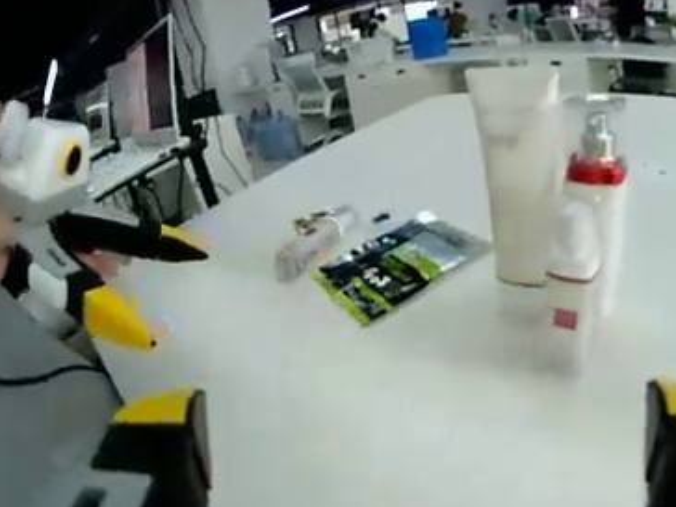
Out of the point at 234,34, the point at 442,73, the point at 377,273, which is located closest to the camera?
the point at 377,273

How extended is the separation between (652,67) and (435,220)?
3.078 m

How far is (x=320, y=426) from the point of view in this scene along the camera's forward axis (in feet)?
0.815

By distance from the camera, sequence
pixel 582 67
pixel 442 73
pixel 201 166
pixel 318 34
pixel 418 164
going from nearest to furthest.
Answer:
pixel 418 164, pixel 201 166, pixel 582 67, pixel 442 73, pixel 318 34

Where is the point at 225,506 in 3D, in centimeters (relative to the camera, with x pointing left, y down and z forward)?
(8.2, 16.2, 20.7)

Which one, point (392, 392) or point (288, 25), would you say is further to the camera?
point (288, 25)

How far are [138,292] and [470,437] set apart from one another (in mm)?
466

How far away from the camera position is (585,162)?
0.188m

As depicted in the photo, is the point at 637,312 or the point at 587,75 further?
the point at 587,75

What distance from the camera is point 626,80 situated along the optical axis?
225.7 centimetres

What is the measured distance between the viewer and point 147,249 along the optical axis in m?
0.288

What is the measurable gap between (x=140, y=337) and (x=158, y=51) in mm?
660

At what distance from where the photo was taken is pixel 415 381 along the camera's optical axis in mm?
258

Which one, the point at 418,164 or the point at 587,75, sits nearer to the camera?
the point at 418,164

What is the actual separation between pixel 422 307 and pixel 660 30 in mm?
3765

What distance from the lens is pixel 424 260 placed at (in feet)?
1.240

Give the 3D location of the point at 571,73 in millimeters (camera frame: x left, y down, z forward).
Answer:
(-1327, -1059, 1799)

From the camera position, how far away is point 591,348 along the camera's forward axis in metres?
0.225

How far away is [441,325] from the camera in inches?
11.75

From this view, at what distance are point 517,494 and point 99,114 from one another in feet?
5.899

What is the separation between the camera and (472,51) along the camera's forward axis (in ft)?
8.875

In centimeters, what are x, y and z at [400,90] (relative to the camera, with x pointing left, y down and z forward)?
(-43.4, -122.4, 271.3)

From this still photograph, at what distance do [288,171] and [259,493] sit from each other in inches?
25.96
